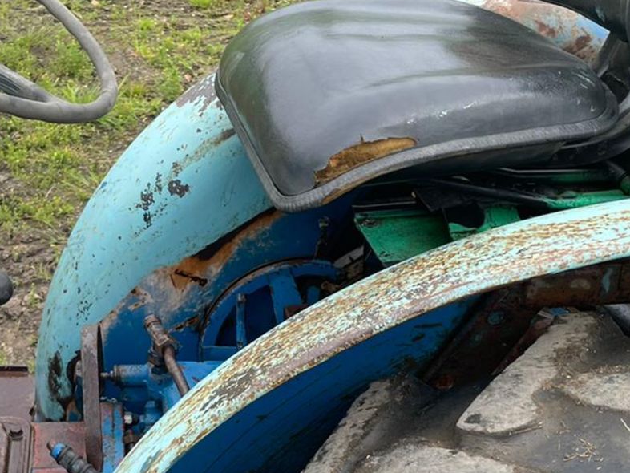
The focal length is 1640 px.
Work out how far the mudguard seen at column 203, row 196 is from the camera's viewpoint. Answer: Roughly 1656 mm
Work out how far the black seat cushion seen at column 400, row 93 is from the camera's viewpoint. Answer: Roughly 1341 mm
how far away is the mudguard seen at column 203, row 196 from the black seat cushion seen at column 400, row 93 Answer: Roughly 354 mm
